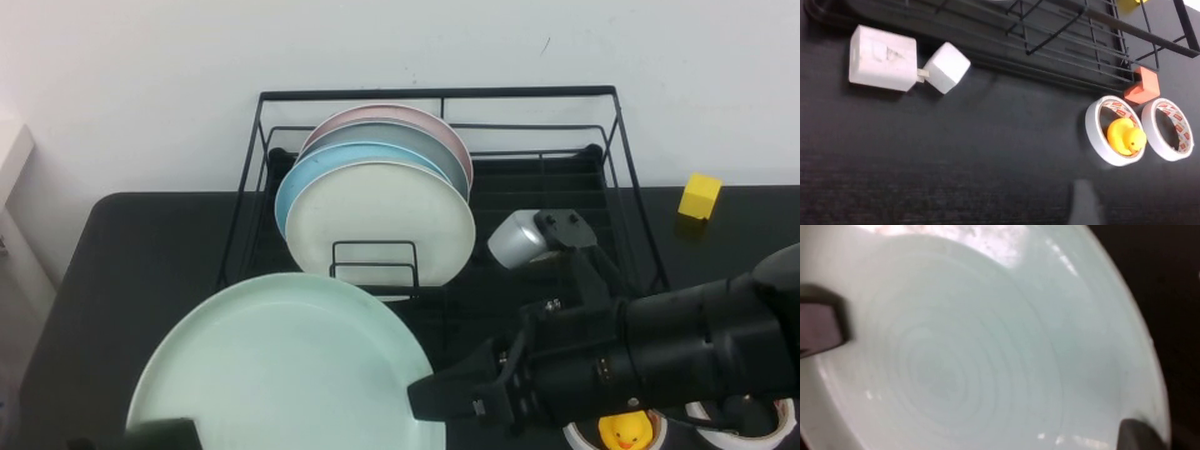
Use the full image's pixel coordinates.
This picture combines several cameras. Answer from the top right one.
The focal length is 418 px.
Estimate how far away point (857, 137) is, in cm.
36.9
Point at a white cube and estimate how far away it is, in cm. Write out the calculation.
Pixel: (947, 68)
Edges: (932, 85), (960, 51)
Size in pixels = √((960 - 932)² + (85 - 51)²) = 44 px
Physical size ≈ 4.7 cm
Distance from the camera = focal length × physical size / size in pixels = 418 × 4.7 / 44 = 44.7 cm
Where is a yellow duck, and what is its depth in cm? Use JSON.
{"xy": [1126, 135], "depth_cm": 54.5}
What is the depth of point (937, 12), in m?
0.461
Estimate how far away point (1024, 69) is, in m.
0.519
